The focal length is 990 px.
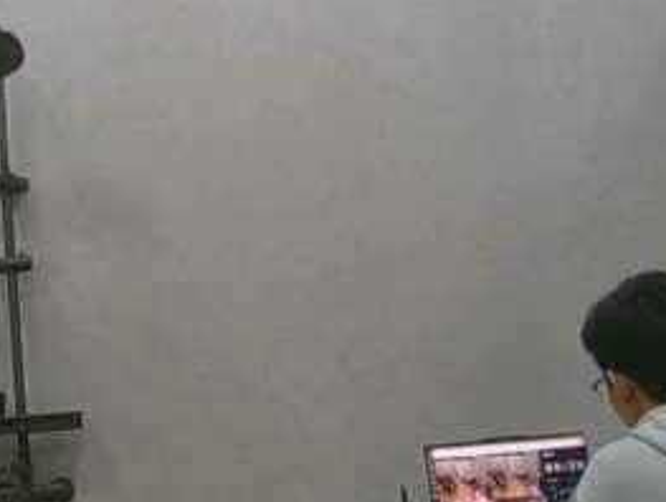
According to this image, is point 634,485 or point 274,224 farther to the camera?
point 274,224

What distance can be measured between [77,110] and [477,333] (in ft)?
3.459

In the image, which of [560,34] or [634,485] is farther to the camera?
[560,34]

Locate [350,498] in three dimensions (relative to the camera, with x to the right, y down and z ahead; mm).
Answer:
(40, 558, 2232)

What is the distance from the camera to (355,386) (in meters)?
2.262

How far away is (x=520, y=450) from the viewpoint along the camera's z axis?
2.089 meters

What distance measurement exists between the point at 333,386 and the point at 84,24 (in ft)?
3.362

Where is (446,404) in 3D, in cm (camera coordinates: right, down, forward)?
(25.4, 34.8, 226.6)

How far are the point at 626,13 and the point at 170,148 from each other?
107.8 centimetres

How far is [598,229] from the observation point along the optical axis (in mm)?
2326

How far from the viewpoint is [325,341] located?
227.1 centimetres

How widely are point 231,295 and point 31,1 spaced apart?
84.4 centimetres

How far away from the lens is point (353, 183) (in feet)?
7.600

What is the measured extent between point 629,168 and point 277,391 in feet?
3.073

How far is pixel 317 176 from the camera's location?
231.5 cm

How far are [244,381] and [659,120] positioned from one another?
110.4 centimetres

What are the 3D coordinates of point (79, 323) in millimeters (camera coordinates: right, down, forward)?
(-582, 167, 2254)

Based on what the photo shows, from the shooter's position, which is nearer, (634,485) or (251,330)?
(634,485)

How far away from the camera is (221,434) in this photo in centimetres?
223.6

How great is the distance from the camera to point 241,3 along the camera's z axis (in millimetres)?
2357

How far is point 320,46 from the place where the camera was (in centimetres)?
235.2
